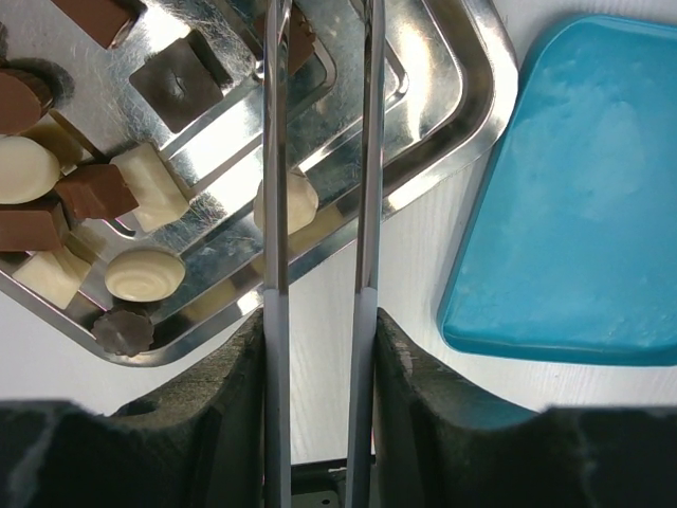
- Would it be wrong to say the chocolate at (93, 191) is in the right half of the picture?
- yes
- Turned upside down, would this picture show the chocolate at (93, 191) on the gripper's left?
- no
